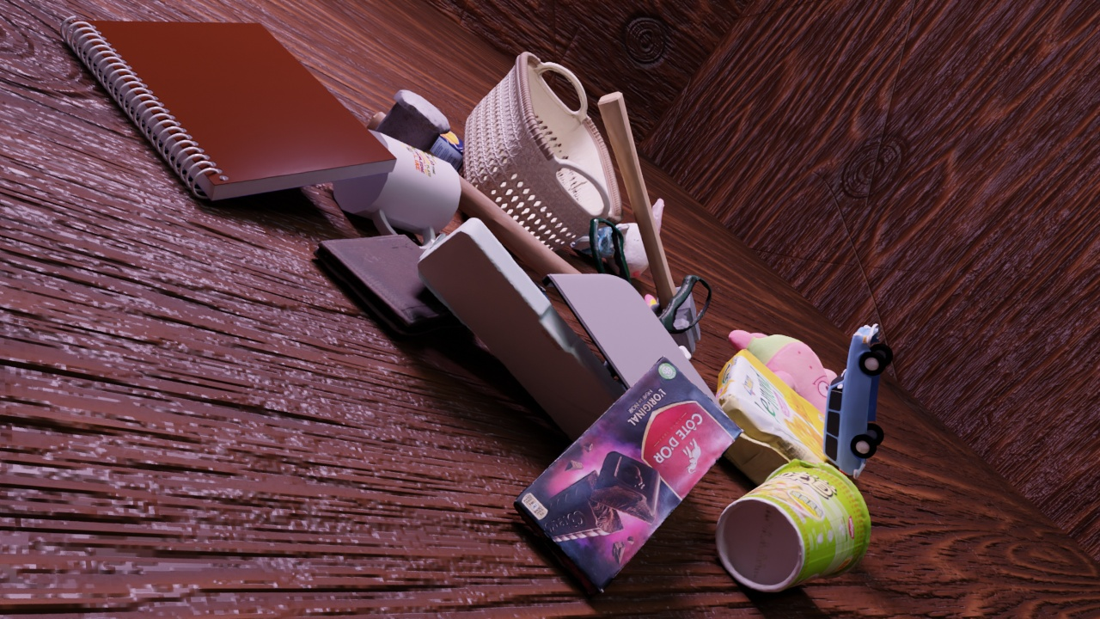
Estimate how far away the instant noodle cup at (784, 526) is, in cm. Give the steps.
Opposite edges: (716, 525), (871, 525)
Physical size parallel to the image plane ≈ 12.3 cm
Size in pixels = 871 - 716 = 155 px
Focal length ≈ 790 px
Distance = focal length × physical size / size in pixels = 790 × 12.3 / 155 = 62.7 cm
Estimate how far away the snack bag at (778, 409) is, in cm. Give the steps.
Opposite edges: (756, 357), (757, 484)
Physical size parallel to the image plane ≈ 14.2 cm
Size in pixels = √((757 - 756)² + (484 - 357)²) = 127 px
Distance = focal length × physical size / size in pixels = 790 × 14.2 / 127 = 88.3 cm
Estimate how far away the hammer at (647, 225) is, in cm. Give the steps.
Opposite edges: (614, 92), (690, 352)
Physical size parallel to the image plane ≈ 32.4 cm
Size in pixels = √((690 - 614)² + (352 - 92)²) = 271 px
Distance = focal length × physical size / size in pixels = 790 × 32.4 / 271 = 94.5 cm
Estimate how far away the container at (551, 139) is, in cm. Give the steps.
Opposite edges: (479, 101), (620, 219)
Physical size parallel to the image plane ≈ 22.3 cm
Size in pixels = √((620 - 479)² + (219 - 101)²) = 184 px
Distance = focal length × physical size / size in pixels = 790 × 22.3 / 184 = 95.7 cm
